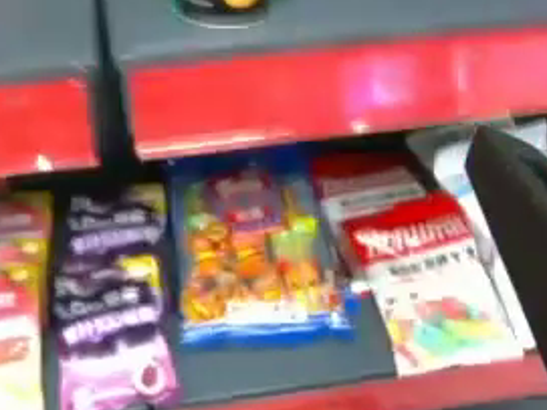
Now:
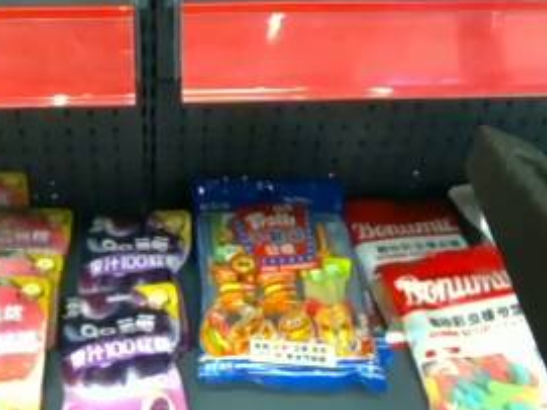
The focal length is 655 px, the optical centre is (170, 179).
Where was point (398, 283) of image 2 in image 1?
[359, 238]
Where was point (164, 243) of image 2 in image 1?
[141, 216]
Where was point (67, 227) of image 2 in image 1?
[48, 208]
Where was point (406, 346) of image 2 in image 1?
[370, 294]
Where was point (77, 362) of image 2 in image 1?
[70, 338]
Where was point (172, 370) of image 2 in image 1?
[158, 338]
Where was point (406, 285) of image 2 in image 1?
[367, 239]
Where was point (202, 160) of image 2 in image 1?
hidden
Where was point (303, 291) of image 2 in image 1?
[273, 253]
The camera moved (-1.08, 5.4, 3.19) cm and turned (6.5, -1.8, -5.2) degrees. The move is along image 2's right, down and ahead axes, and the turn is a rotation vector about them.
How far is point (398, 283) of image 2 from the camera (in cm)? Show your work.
In image 1: (359, 238)
Lens distortion: small
With the camera's turn undone = (359, 238) rotated by (-6.5, 1.8, 5.2) degrees = (375, 333)
Shift in y = 333 - 283 = 50 px
Pixels from centre = 333 - 179 = 154 px
Depth = (focal length × move down - pixels from centre × move ahead) / shift = (655 × 5.4 - 154 × 3.19) / 50 = (3537 - 491.26) / 50 = 3045.74 / 50 = 60.9 cm
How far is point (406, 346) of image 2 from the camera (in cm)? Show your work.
In image 1: (370, 294)
Lens distortion: small
With the camera's turn undone = (370, 294) rotated by (-6.5, 1.8, 5.2) degrees = (384, 394)
Shift in y = 394 - 346 = 48 px
Pixels from centre = 394 - 179 = 215 px
Depth = (focal length × move down - pixels from centre × move ahead) / shift = (655 × 5.4 - 215 × 3.19) / 48 = (3537 - 685.85) / 48 = 2851.15 / 48 = 59.4 cm
